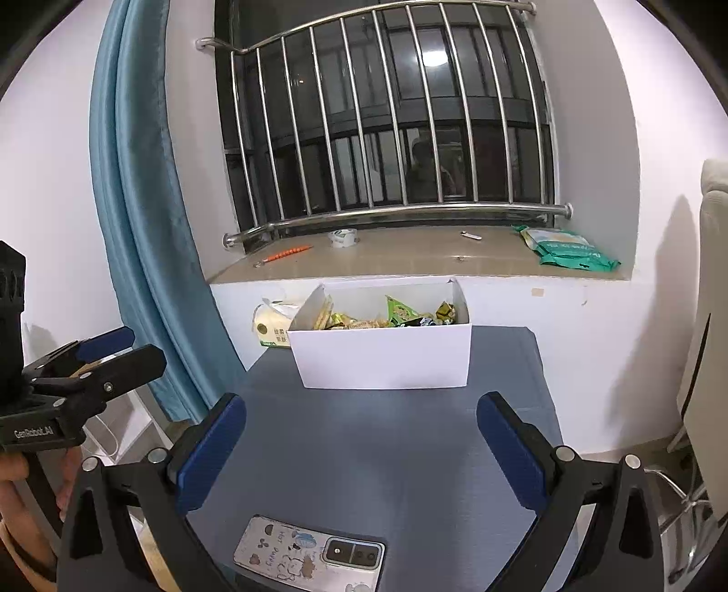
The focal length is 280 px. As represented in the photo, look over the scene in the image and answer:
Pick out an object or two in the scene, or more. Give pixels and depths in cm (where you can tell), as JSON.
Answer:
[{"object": "grey-blue table", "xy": [386, 456], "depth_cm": 33.7}, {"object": "tissue pack", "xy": [271, 321], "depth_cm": 58.7}, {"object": "white box", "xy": [381, 360], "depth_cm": 42.4}, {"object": "blue curtain", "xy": [146, 227], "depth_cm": 53.3}, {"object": "green pack", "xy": [568, 253], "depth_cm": 52.0}, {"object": "phone", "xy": [310, 555]}]

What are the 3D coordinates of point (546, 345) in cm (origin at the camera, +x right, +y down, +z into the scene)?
(45.0, 7.9, 56.3)

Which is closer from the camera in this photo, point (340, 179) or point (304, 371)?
point (304, 371)

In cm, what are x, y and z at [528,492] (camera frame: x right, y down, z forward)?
(5.2, 5.5, 6.1)

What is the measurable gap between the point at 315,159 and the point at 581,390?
1.208 meters

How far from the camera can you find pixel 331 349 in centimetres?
43.1

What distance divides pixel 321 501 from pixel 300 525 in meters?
0.043

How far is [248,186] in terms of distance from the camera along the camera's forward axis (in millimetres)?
962

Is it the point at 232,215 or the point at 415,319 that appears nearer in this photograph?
the point at 415,319

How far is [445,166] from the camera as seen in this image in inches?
34.12

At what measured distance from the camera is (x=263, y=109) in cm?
85.9

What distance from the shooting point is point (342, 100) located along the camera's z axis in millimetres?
833

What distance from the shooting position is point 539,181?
753mm

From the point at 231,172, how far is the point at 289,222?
1.054 ft

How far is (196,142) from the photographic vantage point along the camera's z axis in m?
0.700

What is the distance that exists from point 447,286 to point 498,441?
1.643 ft

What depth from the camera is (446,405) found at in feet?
1.315

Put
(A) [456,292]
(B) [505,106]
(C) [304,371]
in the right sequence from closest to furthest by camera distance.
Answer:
(C) [304,371] < (A) [456,292] < (B) [505,106]
